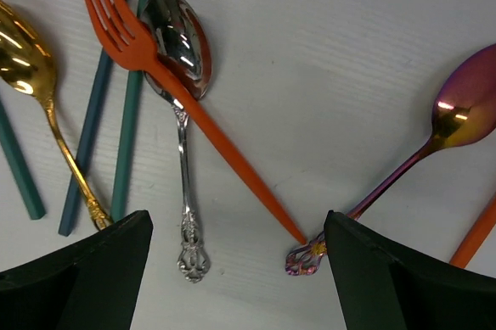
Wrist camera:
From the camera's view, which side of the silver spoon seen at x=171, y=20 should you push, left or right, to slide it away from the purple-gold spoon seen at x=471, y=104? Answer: right
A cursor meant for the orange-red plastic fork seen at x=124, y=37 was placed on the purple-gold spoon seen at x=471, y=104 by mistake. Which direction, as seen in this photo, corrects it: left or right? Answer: left
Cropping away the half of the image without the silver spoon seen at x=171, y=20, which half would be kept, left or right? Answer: left
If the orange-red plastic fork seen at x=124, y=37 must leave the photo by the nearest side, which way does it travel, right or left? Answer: left
